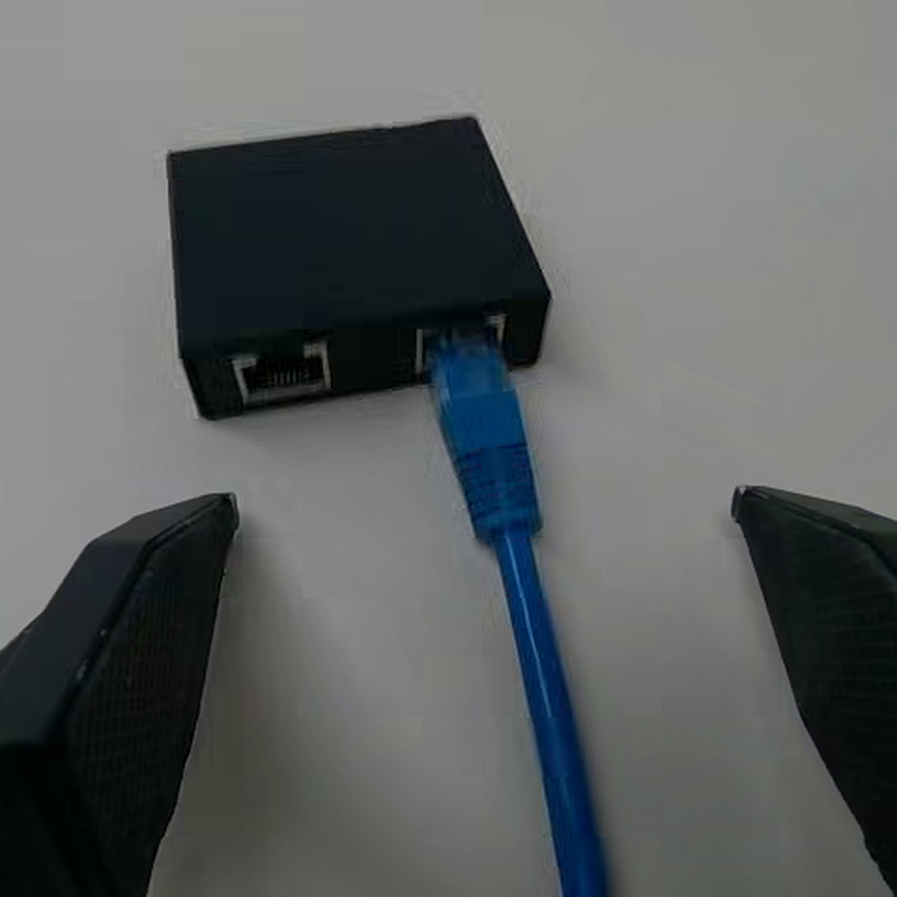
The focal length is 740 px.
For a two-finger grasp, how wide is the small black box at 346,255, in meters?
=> About 0.057 m, judging by the image.
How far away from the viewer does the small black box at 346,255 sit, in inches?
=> Approximately 4.6 in.
